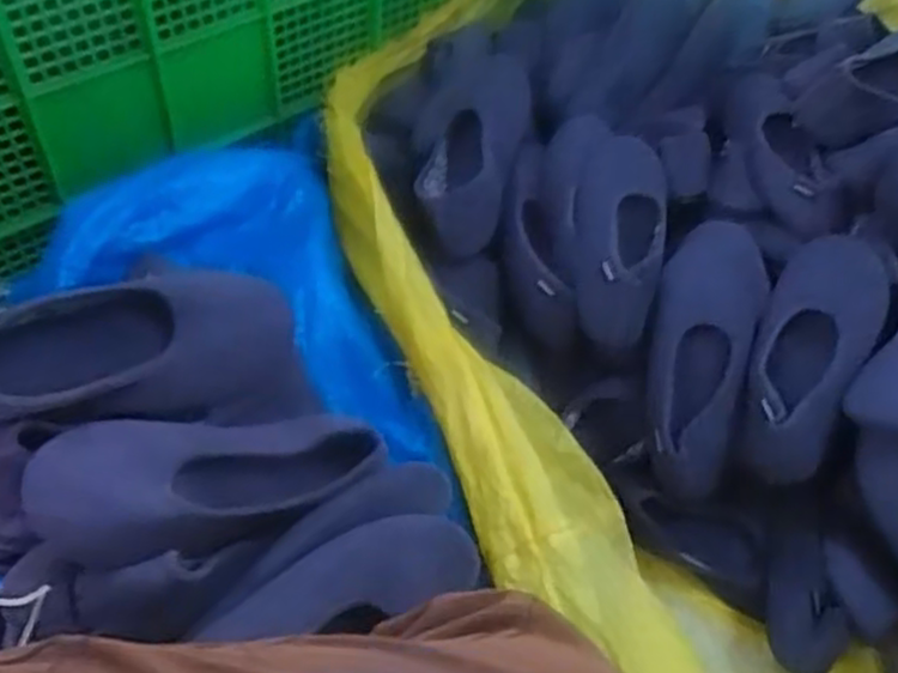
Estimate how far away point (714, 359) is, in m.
0.836
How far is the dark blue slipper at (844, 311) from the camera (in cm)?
85.7
